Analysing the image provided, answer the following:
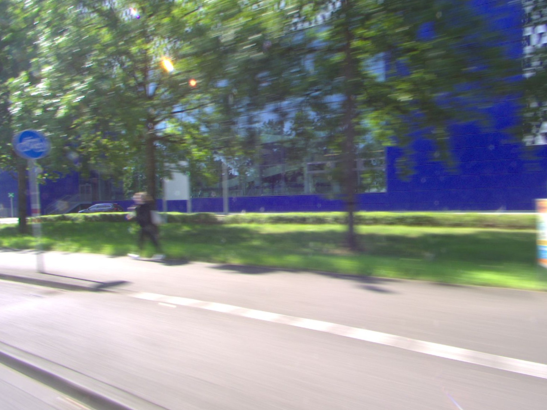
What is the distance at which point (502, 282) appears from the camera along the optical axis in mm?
5222

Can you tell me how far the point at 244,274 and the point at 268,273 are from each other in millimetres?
437

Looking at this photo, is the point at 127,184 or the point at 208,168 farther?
the point at 127,184

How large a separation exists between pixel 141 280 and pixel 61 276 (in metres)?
2.03

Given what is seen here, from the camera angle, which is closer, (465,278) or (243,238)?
(465,278)

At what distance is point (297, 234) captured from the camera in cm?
1567

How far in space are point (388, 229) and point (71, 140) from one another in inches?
747

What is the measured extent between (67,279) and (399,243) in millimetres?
9766

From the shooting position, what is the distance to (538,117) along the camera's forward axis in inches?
311

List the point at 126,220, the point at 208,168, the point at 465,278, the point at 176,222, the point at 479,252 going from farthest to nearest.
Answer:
the point at 126,220 > the point at 176,222 > the point at 208,168 > the point at 479,252 > the point at 465,278

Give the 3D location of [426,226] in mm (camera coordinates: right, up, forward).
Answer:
(6942, -912, 16108)

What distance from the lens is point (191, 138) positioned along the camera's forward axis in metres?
18.3

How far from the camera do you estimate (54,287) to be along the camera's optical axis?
23.8 feet

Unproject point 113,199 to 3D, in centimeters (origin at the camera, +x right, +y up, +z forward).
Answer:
(-2451, 84, 5852)

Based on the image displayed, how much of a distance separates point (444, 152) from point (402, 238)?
3698mm

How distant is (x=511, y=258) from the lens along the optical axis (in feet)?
28.3

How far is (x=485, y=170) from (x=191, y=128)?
22399 mm

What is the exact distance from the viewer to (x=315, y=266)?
7.09 m

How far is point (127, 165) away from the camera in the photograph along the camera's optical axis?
948 inches

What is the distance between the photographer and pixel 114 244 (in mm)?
12977

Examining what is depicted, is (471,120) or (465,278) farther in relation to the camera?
(471,120)

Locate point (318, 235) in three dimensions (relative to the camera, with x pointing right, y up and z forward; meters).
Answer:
(1.86, -1.22, 14.96)

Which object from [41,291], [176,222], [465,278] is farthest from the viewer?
[176,222]
